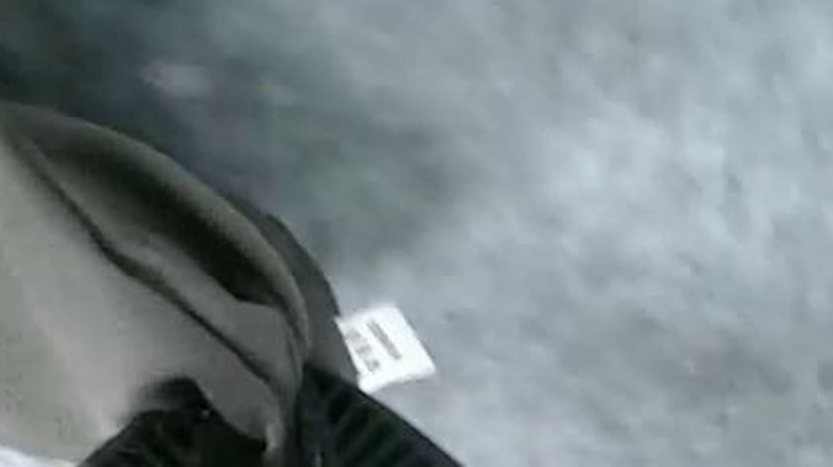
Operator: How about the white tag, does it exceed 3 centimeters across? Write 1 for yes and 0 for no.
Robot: 0
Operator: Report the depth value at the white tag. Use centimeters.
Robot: approx. 19.8 centimeters
